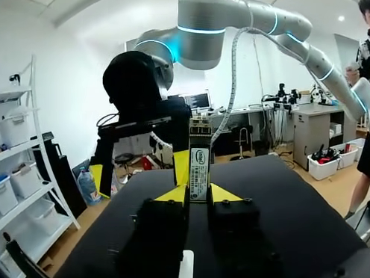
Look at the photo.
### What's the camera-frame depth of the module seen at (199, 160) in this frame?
10.2 cm.

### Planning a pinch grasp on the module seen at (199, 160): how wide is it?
About 1.3 cm.

